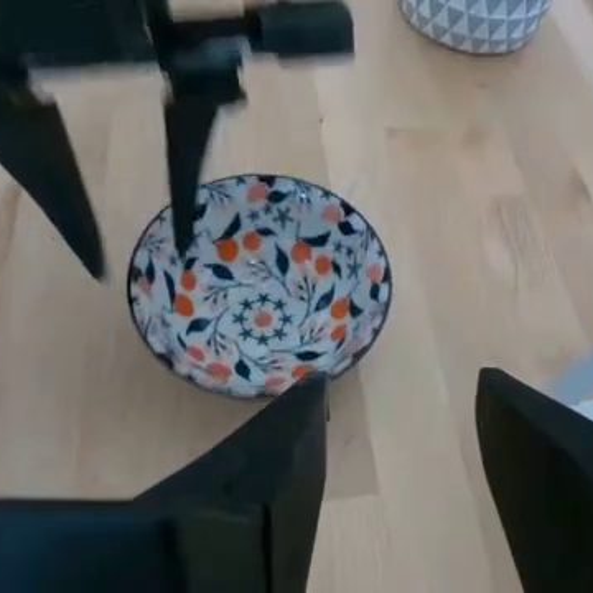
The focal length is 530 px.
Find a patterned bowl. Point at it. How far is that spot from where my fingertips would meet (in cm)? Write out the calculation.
Where the fingertips would meet: pixel (399, 390), depth ≈ 10.9 cm
Patterned bowl: pixel (262, 310), depth ≈ 29.0 cm
Forward = object depth − fingertip depth = 29.0 − 10.9 = 18.1 cm
Right of the fingertips ≈ -5.7 cm
Down from the fingertips ≈ -1.3 cm
Straight-line distance = √(forward² + right² + down²) = √(18.1² + (-5.7)² + (-1.3)²) = 19.0 cm
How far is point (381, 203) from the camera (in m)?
0.348
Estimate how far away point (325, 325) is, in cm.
28.0
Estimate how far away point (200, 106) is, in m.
0.190
